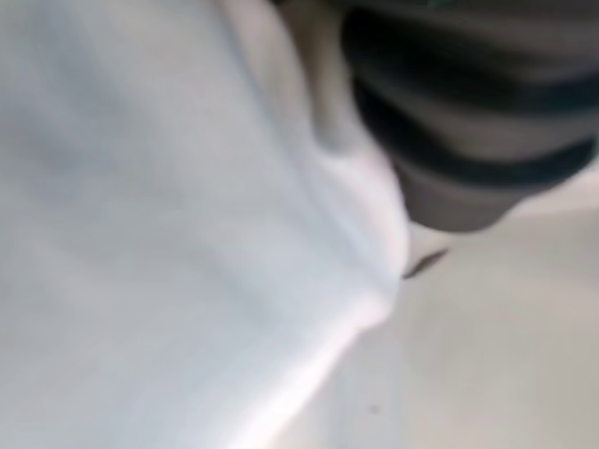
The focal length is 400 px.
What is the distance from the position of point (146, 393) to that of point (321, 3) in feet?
0.222

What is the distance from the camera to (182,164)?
63 mm

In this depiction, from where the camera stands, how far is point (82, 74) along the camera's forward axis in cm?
5.8

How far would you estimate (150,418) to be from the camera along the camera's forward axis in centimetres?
5.8

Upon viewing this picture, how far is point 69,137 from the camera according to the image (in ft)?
0.193

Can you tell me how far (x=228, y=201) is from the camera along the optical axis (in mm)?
66

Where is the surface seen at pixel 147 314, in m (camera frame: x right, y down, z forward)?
(-0.024, 0.014, 0.060)

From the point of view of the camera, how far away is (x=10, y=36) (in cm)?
5.6

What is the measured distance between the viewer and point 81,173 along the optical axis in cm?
5.9

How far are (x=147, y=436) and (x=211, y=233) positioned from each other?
0.109 ft

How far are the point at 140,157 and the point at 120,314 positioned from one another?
2.5 centimetres

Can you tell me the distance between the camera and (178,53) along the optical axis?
61 millimetres

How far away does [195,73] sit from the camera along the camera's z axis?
6.2cm

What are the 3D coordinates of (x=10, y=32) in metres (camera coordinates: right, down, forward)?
(-0.042, -0.028, 0.056)

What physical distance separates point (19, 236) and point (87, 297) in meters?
0.013

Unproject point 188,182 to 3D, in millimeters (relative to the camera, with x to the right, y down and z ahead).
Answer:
(-18, -7, 64)
